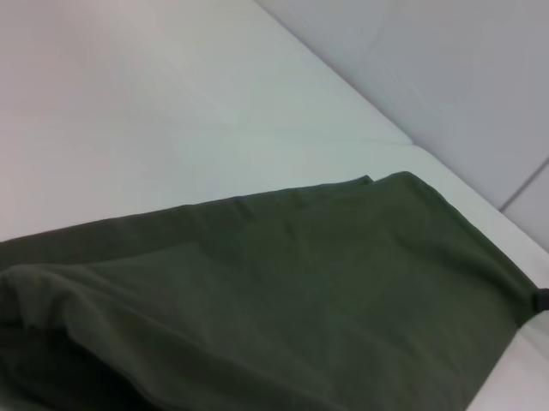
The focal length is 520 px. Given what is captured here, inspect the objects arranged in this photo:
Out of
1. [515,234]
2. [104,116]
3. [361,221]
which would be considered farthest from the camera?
[515,234]

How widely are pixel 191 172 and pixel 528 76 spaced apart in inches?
25.08

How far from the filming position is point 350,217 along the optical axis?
1.726 ft

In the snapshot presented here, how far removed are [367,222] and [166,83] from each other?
262 mm

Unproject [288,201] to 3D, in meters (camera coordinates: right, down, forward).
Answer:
(0.019, -0.007, 0.497)

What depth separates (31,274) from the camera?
0.267 metres

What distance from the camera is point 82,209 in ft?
1.119

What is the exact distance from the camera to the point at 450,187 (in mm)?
828

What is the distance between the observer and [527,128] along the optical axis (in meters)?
0.841

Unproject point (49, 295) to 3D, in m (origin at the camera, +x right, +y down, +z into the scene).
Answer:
(-0.108, 0.043, 0.260)

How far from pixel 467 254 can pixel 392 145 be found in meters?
0.324

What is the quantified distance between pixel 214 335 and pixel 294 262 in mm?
127

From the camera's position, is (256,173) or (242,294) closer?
(242,294)

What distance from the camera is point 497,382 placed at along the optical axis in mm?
437

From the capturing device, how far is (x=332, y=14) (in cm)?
104.3

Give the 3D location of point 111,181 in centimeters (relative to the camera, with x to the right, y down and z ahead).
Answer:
(-11.4, -2.0, 38.1)

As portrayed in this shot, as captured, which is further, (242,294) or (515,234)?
(515,234)

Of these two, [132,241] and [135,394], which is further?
[132,241]

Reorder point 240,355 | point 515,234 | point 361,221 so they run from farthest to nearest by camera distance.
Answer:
1. point 515,234
2. point 361,221
3. point 240,355

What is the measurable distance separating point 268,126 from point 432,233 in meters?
0.227

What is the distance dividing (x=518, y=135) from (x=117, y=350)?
0.780m

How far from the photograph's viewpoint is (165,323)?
29.1 centimetres

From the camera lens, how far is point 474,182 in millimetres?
897
